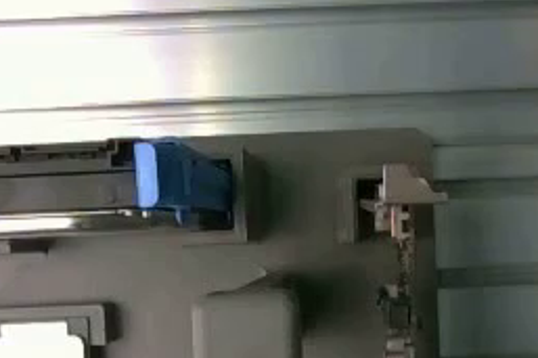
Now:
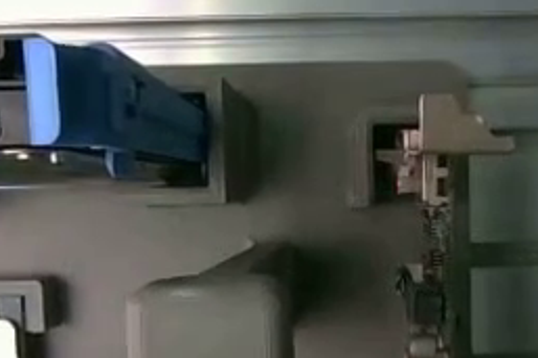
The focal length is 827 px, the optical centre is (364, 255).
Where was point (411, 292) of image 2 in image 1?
[388, 305]
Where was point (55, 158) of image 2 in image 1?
[146, 214]
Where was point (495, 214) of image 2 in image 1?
[455, 246]
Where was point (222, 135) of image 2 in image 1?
[243, 190]
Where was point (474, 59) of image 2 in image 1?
[435, 126]
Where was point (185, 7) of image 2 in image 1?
[210, 90]
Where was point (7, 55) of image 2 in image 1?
[120, 151]
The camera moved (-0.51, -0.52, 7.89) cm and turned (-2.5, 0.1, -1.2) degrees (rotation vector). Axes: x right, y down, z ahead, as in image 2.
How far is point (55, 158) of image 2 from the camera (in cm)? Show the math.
In image 1: (146, 214)
Lens distortion: small
Without the rotation = (146, 214) rotated by (2.5, -0.1, 1.2) degrees = (145, 173)
Disparity in x = 145 - 55 = 90 px
Pixels from centre = 145 - 364 = -219 px
Depth = (focal length × move right - pixels from centre × move ahead) / disparity = (827 × (-0.51) - (-219) × 7.89) / 90 = (-421.77 - (-1727.91)) / 90 = 1306.14 / 90 = 14.5 cm
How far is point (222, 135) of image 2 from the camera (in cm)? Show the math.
In image 1: (243, 190)
Lens distortion: small
Without the rotation = (243, 190) rotated by (2.5, -0.1, 1.2) degrees = (243, 151)
Disparity in x = 243 - 222 = 21 px
Pixels from centre = 243 - 364 = -121 px
Depth = (focal length × move right - pixels from centre × move ahead) / disparity = (827 × (-0.51) - (-121) × 7.89) / 21 = (-421.77 - (-954.69)) / 21 = 532.92 / 21 = 25.4 cm
